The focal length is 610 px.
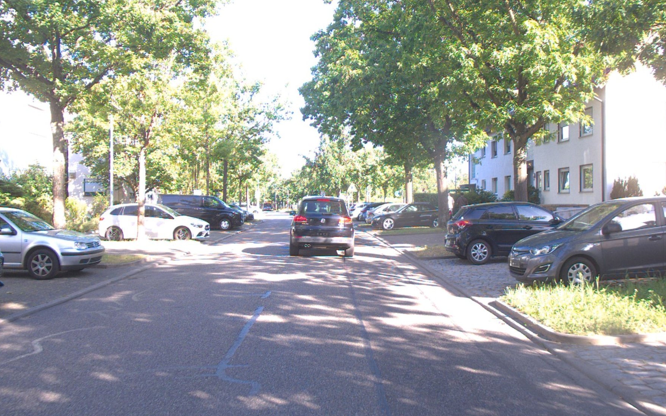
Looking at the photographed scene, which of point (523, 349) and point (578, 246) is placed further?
point (578, 246)

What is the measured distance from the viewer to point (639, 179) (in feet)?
93.2

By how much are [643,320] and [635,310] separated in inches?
10.3

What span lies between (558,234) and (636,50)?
3045 millimetres

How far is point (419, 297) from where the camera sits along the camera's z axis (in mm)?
9988

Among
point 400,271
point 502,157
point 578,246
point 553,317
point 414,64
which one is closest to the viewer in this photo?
point 553,317

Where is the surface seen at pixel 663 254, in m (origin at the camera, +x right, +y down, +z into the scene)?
(5.53, 0.74, 10.08)

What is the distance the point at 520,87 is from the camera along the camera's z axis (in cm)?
1780

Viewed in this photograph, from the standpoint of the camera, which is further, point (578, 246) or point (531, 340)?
point (578, 246)

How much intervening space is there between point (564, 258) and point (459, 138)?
19570 millimetres

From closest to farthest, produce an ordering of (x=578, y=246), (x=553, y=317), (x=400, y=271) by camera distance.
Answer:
(x=553, y=317) < (x=578, y=246) < (x=400, y=271)

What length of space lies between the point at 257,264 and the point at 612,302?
8.79 metres

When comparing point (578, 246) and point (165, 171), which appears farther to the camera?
point (165, 171)

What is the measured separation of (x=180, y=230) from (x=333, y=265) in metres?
12.3

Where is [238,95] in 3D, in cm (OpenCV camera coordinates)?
(-692, -788, 4476)

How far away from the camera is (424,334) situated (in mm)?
7175

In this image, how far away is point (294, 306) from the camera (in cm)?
881

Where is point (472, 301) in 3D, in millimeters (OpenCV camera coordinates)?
(2234, 1433, 9702)

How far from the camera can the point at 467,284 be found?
11717 mm

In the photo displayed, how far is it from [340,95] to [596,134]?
49.2ft

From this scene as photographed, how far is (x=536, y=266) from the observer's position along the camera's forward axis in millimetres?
10251

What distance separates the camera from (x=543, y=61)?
1560 cm

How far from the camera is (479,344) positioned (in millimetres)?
6839
